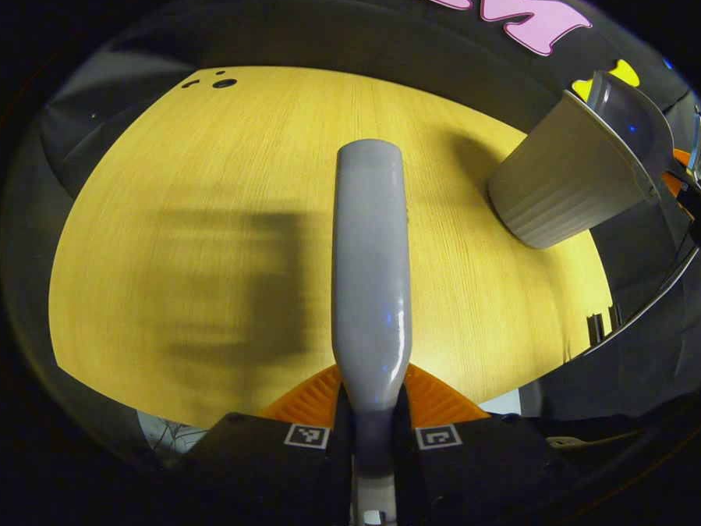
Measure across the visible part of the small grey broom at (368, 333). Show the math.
Actual size ≈ 3.2 cm
Endpoints: (332, 333), (411, 333)
Size in pixels = 411 - 332 = 79 px
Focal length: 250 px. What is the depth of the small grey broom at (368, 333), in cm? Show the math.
Distance = focal length · actual size / size in pixels = 250 · 3.2 / 79 = 10.1 cm
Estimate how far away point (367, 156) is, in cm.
11.6
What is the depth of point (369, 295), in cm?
9.7
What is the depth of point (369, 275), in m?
0.099
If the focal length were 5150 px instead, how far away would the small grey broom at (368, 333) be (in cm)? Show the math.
Distance = focal length · actual size / size in pixels = 5150 · 3.2 / 79 = 208.6 cm
